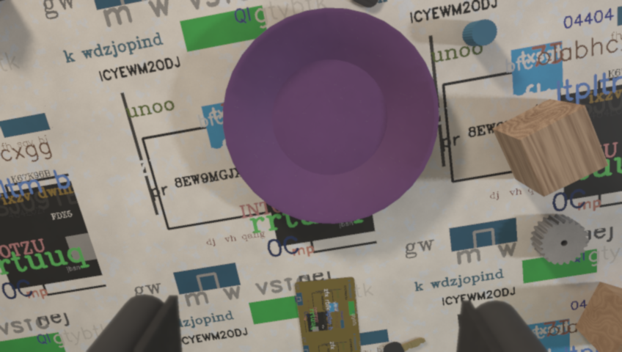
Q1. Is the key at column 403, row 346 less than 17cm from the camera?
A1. No.

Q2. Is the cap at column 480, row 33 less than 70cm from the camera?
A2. Yes.

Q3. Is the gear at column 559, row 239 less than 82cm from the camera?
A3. Yes.

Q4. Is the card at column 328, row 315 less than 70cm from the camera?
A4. Yes.

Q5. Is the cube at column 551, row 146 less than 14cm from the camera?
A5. No.

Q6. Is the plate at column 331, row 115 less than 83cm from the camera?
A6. Yes.

